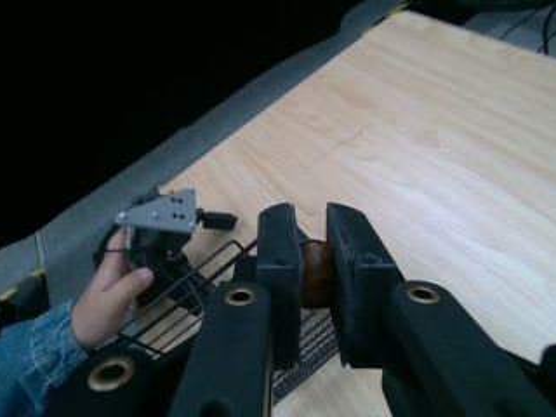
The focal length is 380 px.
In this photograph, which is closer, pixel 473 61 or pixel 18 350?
pixel 18 350

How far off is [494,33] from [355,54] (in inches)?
45.27

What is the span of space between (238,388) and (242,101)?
1.604 metres

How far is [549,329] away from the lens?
307 mm

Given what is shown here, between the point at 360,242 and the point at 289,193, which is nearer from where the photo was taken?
the point at 360,242

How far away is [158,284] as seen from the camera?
0.386 m

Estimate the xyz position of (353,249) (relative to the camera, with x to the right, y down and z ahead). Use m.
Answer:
(0.016, 0.009, 0.083)

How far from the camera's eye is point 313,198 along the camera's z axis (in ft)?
1.520

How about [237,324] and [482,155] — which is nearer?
[237,324]

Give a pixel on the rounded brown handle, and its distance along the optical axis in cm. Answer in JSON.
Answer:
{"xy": [313, 271], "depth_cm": 9.4}

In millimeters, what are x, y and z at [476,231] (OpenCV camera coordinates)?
(196, 23, 372)

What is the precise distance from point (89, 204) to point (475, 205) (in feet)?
5.047

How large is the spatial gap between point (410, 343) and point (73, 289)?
1508 millimetres

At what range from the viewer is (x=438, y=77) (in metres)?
0.504

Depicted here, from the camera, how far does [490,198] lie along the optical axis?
15.21 inches

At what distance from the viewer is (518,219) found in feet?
1.198

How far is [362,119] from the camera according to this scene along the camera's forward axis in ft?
1.672

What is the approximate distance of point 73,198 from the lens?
142.4 cm
